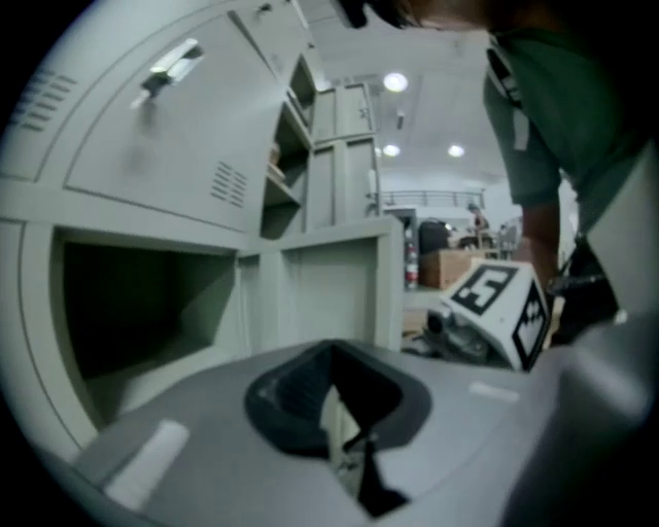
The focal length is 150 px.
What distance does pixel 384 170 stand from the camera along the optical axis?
20.849 feet

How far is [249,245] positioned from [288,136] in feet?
1.622

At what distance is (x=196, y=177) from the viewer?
0.499ft

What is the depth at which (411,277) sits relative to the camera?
1121 mm

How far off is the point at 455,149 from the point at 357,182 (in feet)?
23.077

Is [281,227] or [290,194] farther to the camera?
[281,227]

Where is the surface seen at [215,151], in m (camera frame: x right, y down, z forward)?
(-0.173, -0.171, 0.172)

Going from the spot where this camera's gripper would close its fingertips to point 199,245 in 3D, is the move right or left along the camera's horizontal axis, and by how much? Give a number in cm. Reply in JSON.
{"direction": "left", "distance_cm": 18.5}

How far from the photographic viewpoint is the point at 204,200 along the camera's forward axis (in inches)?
6.70

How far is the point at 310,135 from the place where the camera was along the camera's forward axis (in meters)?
0.555

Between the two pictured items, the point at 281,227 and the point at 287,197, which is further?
the point at 281,227

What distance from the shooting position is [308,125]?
59.3 cm

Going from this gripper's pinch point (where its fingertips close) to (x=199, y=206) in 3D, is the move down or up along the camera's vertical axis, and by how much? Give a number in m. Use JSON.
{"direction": "up", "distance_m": 0.132}

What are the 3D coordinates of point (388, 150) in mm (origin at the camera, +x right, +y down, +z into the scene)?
(2414, -4694, 5314)

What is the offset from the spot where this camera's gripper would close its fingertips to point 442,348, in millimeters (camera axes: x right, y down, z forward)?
(93, 22, 1)

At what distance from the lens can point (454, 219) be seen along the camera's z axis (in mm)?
5671

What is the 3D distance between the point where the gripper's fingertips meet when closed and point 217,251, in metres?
0.224

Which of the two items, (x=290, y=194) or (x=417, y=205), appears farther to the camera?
(x=417, y=205)

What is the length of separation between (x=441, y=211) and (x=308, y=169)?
7.481 meters

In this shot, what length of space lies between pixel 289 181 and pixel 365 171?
1.033 feet

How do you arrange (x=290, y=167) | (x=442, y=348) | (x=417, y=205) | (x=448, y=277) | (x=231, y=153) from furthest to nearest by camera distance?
(x=417, y=205), (x=448, y=277), (x=290, y=167), (x=231, y=153), (x=442, y=348)

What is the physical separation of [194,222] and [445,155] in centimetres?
795.3

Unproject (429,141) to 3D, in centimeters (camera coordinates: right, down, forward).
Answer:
(374.7, -462.8, 429.6)

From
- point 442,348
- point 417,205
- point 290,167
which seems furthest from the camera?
point 417,205

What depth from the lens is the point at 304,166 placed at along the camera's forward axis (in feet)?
1.921

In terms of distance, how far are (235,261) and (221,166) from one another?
157mm

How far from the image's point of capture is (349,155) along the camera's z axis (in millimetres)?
510
